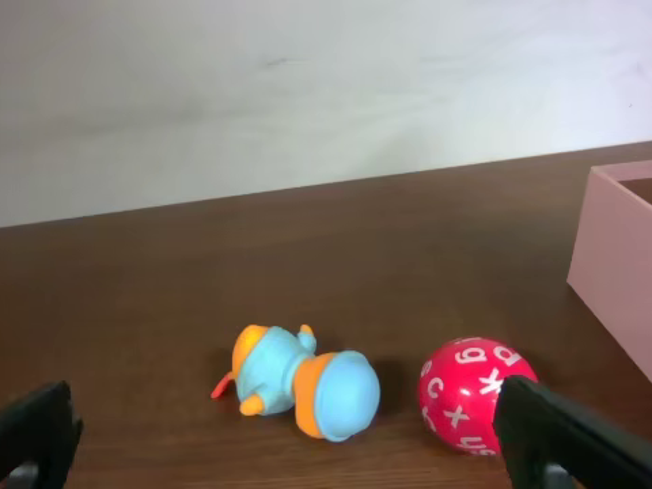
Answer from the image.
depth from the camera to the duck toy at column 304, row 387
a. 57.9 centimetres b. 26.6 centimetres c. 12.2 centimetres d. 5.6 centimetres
b. 26.6 centimetres
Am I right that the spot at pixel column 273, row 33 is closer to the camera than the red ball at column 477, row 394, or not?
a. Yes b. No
b. No
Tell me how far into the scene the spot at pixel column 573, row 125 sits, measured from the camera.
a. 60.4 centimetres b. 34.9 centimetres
a. 60.4 centimetres
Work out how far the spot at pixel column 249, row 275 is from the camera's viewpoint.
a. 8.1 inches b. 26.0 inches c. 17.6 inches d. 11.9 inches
c. 17.6 inches
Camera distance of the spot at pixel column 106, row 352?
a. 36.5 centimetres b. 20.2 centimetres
a. 36.5 centimetres
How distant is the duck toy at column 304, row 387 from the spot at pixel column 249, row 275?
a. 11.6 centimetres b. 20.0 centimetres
b. 20.0 centimetres
